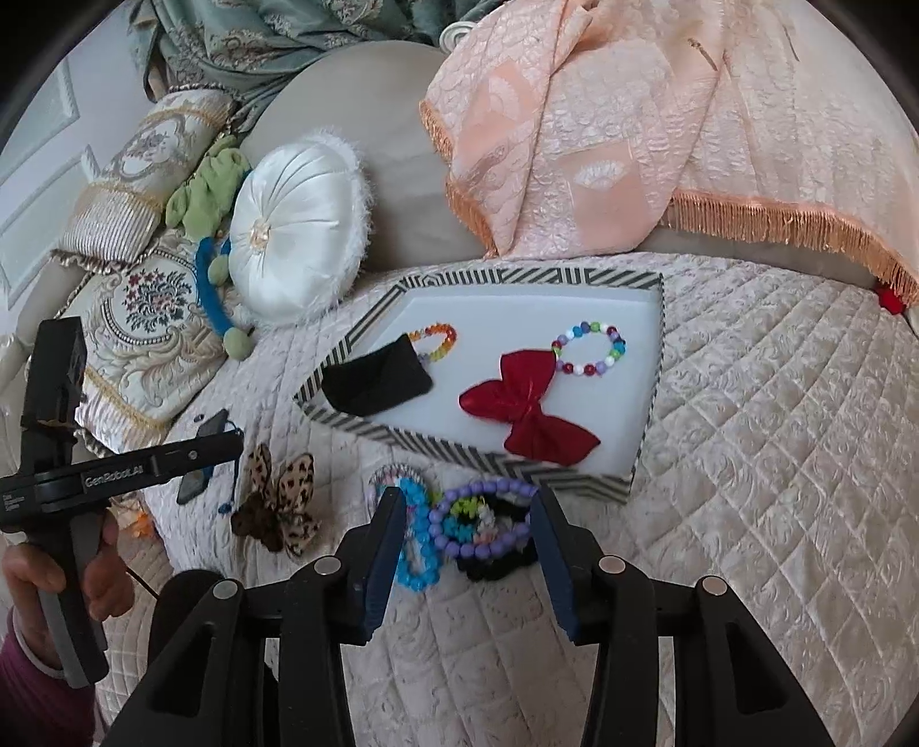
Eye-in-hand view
Prompt: Which would be harder to squeeze onto a nearly full shelf, the white round cushion near (293,230) or the black pouch?
Response: The white round cushion.

Prompt: If the red bow is nudged a bit to the left in the camera view, does the horizontal gap between it and the black pouch shrink?
Response: Yes.

Prompt: With image rows numbered from the top starting at zero, is the row number of the peach throw larger than that of the red bow?
Response: No.

Prompt: Should a rope on the peach throw be pulled leftwards to centre it in the frame?
Response: Yes.

Prompt: Suppose the image is mirrored top-to-bottom; is the black pouch then positioned lower in it than the peach throw?
Response: No.

Prompt: Dragging the striped tray near (622,426) to the left in the image: away from the centre or toward the centre?
Response: Toward the centre.

